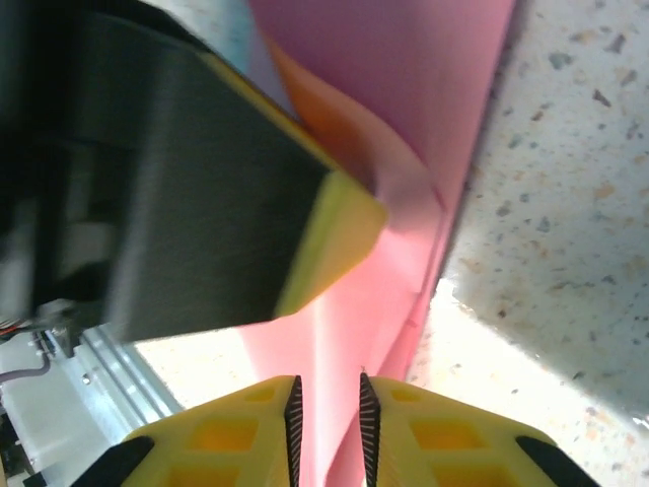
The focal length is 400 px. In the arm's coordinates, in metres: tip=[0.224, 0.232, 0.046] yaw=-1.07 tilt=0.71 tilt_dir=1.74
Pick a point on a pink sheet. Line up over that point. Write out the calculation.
Pink sheet: pixel (386, 78)
Where the gripper would land: (413, 334)
Error right in the image ≈ -0.012 m
Error up in the image ≈ 0.075 m
Image right, in the arm's axes = (cos(yaw), sin(yaw)) = (cos(-1.07), sin(-1.07)) = (0.480, -0.877)
Image up, in the arm's axes = (-sin(yaw), cos(yaw)) = (0.877, 0.480)
Move = error right × image right + error up × image up = -0.012 × (0.480, -0.877) + 0.075 × (0.877, 0.480) = (0.060, 0.047) m
New position = tip + move = (0.224, 0.232) + (0.060, 0.047) = (0.284, 0.279) m
Length of the move = √(0.060² + 0.047²) = 0.076 m
Lined up already (within 0.02 m)? 0.076 ≥ 0.02, so no
